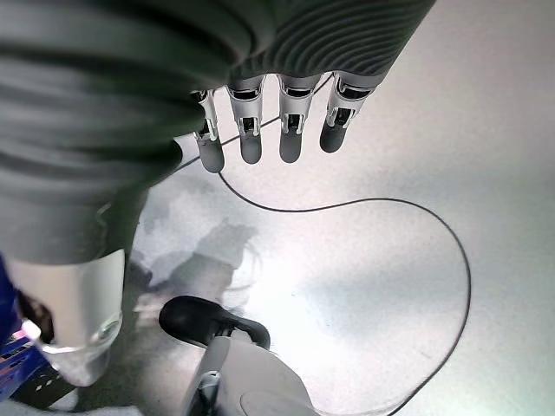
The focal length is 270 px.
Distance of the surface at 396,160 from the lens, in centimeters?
Roughly 55.4 centimeters.
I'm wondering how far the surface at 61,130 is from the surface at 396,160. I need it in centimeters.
Roughly 60.0 centimeters.
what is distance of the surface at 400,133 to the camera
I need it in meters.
Roughly 0.565 meters.
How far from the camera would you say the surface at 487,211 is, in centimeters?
Roughly 55.4 centimeters.
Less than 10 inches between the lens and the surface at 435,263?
No.
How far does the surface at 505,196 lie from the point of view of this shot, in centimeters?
Roughly 56.4 centimeters.
